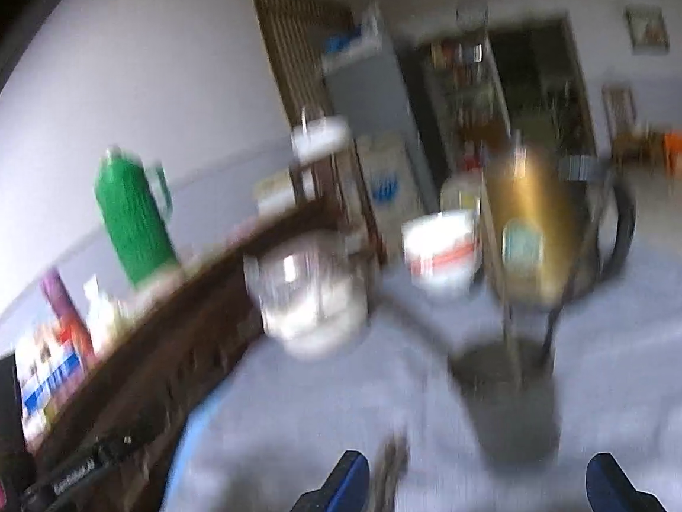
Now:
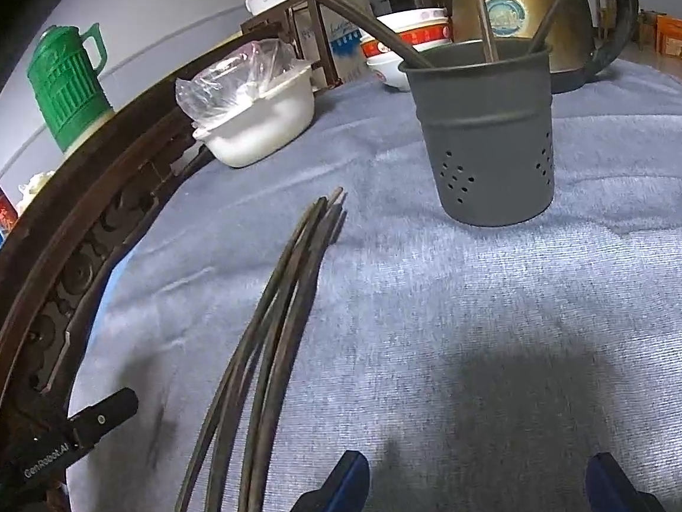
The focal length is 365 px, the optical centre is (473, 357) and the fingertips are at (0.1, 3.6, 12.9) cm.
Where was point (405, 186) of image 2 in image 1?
[452, 423]
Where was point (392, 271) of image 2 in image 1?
[448, 509]
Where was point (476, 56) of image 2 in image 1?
[499, 352]
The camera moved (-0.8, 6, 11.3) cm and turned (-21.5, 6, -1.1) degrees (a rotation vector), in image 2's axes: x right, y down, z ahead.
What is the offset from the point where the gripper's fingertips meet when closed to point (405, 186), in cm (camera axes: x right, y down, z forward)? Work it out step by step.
Same point in image 1: (452, 423)
Lens distortion: too large to triangulate
Depth ≈ 24.7 cm
Right of the camera ≈ -5.1 cm
Down from the camera ≈ -12.8 cm
Offset = (right, down, depth) - fingertips = (-5.1, -12.8, 24.7) - (0.1, 3.6, 12.9) = (-5.2, -16.4, 11.8) cm
Between the fingers? no
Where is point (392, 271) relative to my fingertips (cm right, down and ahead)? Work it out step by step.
Same point in image 1: (448, 509)
Lens distortion: too large to triangulate
Depth ≈ 19.8 cm
Right of the camera ≈ -4.6 cm
Down from the camera ≈ -4.8 cm
Offset = (right, down, depth) - fingertips = (-4.6, -4.8, 19.8) - (0.1, 3.6, 12.9) = (-4.7, -8.4, 6.9) cm
Between the fingers? no
